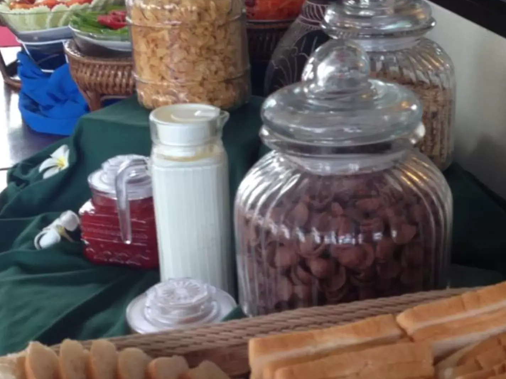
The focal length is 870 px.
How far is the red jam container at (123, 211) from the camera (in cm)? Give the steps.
Opposite edges: (118, 155), (128, 266)
True size ~ 13.6 cm
Apparent size = sqrt((128 - 118)**2 + (266 - 155)**2) = 111 px
Distance = focal length * true size / apparent size = 870 * 13.6 / 111 = 106.6 cm
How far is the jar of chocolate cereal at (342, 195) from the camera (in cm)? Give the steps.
Opposite edges: (342, 41), (342, 302)
True size ~ 22.5 cm
Apparent size = 302 - 41 = 261 px
Distance = focal length * true size / apparent size = 870 * 22.5 / 261 = 75.0 cm
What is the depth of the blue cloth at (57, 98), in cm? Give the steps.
Opposite edges: (65, 61), (65, 136)
True size ~ 13.8 cm
Apparent size = 136 - 61 = 75 px
Distance = focal length * true size / apparent size = 870 * 13.8 / 75 = 160.1 cm
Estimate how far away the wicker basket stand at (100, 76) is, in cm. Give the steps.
Opposite edges: (65, 46), (133, 94)
True size ~ 12.7 cm
Apparent size = sqrt((133 - 65)**2 + (94 - 46)**2) = 83 px
Distance = focal length * true size / apparent size = 870 * 12.7 / 83 = 133.1 cm
